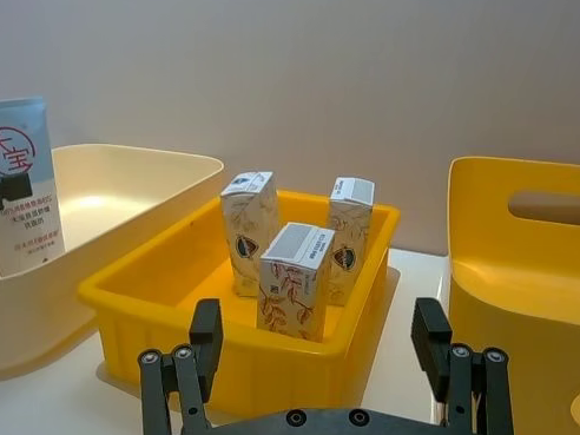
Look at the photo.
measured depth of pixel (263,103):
53.1cm
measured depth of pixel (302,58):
49.6cm
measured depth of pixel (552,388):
20.5cm
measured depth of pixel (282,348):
24.4cm
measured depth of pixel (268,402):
27.2cm
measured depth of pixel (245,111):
54.3cm
